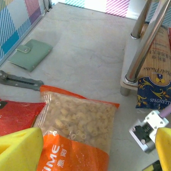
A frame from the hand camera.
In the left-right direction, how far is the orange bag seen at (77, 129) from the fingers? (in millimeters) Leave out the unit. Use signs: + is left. +38
